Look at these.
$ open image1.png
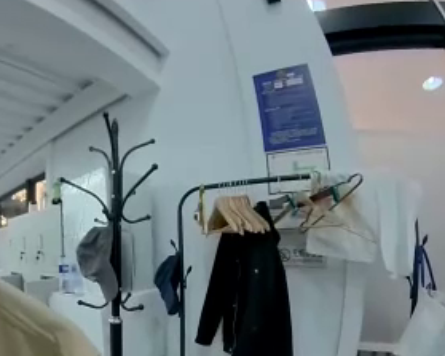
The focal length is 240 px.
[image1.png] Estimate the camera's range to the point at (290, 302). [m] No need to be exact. 1.1 m
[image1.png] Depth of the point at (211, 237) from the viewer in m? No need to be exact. 1.3 m
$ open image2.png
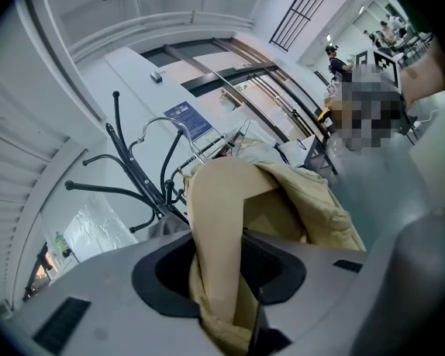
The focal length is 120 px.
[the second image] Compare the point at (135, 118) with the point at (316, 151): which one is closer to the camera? the point at (135, 118)
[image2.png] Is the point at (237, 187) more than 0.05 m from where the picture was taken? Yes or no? yes
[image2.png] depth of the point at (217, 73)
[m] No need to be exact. 1.7 m
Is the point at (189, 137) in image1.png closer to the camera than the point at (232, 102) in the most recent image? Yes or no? yes
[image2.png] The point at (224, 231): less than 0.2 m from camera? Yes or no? yes
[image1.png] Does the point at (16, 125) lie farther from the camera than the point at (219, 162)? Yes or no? yes
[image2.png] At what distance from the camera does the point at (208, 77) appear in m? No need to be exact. 1.6 m
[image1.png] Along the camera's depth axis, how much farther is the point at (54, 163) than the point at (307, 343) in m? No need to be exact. 0.9 m
